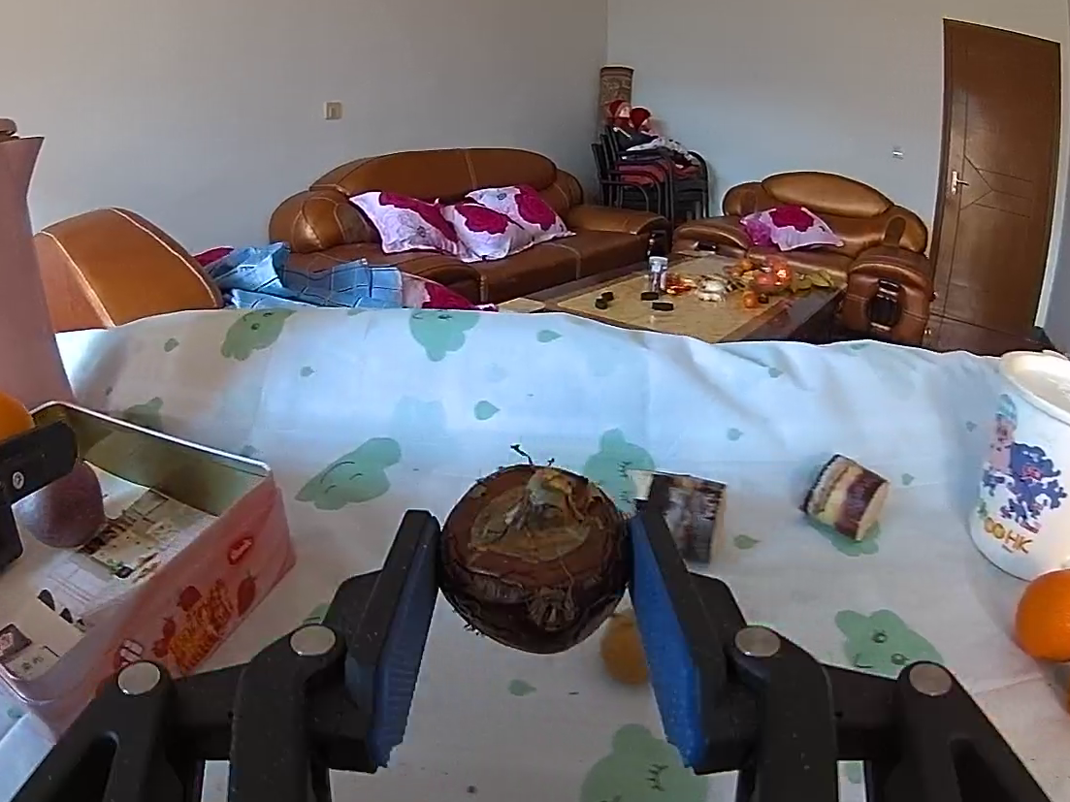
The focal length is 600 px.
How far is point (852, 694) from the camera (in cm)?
6.4
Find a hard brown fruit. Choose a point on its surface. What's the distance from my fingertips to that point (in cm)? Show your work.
Where the fingertips would meet: at (533, 537), depth: about 12.9 cm
Hard brown fruit: at (535, 560), depth: about 10.8 cm
Forward = object depth - fingertip depth = 10.8 - 12.9 = -2.1 cm
Right of the fingertips: about 0.0 cm
Down from the fingertips: about -0.2 cm
Distance = sqrt(forward^2 + right^2 + down^2) = sqrt((-2.1)^2 + 0.0^2 + (-0.2)^2) = 2.1 cm
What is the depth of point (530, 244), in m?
2.84
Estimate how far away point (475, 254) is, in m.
2.56
